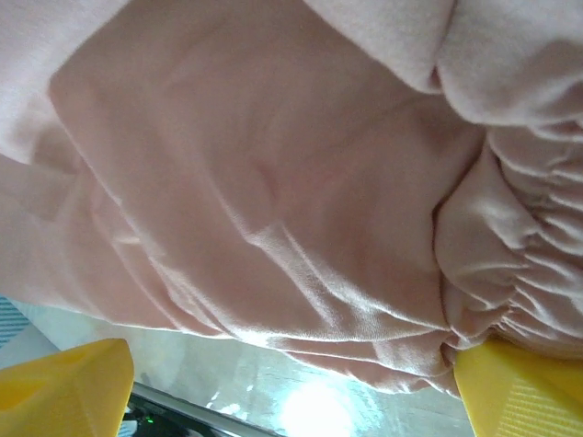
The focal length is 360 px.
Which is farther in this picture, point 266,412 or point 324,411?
point 266,412

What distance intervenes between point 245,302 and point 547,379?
0.239 ft

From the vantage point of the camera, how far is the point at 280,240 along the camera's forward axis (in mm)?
90

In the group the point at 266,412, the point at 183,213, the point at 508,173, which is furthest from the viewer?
the point at 266,412

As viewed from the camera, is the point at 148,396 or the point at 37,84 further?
the point at 148,396

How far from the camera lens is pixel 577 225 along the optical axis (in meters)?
0.062

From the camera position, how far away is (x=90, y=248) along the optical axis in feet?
0.555

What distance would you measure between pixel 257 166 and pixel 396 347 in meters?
0.058

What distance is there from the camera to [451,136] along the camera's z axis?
2.88 inches

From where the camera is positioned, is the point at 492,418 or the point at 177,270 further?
the point at 177,270

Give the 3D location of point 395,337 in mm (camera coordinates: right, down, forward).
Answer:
(25, 29, 88)

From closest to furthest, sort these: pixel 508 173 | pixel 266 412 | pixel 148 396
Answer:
1. pixel 508 173
2. pixel 266 412
3. pixel 148 396

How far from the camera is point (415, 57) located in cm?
6.2

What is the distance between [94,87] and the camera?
10.9cm

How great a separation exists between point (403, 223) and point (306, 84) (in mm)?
38

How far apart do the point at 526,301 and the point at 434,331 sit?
0.022m

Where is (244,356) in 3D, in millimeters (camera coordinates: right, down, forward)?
(-32, 92, 240)

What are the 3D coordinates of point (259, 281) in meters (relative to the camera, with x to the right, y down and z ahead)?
(-0.009, 0.018, 0.105)

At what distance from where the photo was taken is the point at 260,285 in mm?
105

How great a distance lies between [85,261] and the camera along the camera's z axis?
17.2cm

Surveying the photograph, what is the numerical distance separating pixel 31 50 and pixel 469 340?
0.144 meters

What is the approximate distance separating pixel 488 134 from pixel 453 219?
0.058ft

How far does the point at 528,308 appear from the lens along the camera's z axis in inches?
2.87
